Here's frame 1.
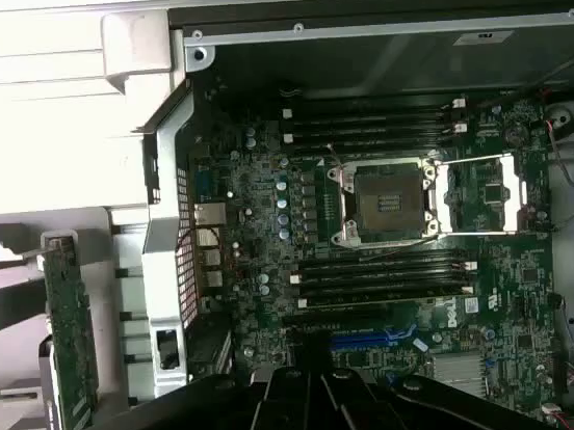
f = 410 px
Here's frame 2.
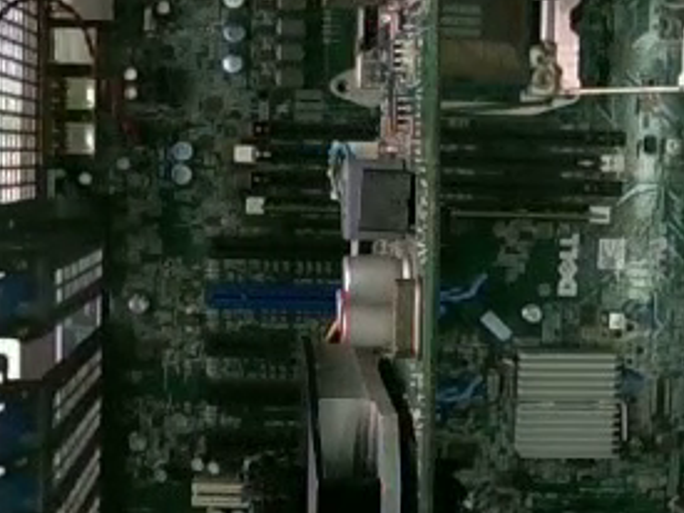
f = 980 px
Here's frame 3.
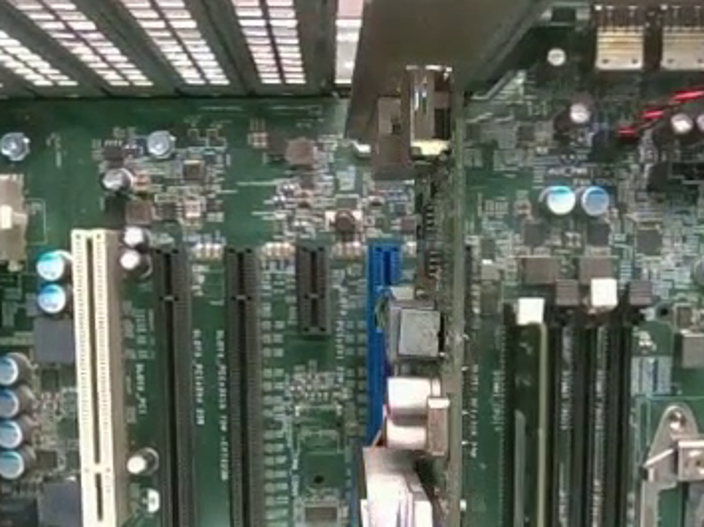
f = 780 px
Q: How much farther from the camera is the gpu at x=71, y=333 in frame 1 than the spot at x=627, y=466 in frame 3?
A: 3.3in
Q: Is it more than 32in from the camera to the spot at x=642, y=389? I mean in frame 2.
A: no
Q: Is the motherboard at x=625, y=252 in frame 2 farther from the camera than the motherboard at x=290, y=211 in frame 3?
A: yes
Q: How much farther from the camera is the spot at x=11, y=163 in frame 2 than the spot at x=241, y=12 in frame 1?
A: 5.2in
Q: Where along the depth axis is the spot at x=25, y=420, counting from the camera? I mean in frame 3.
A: 8.7in
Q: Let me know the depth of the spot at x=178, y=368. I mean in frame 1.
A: 8.0in
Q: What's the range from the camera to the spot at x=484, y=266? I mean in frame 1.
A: 14.0in
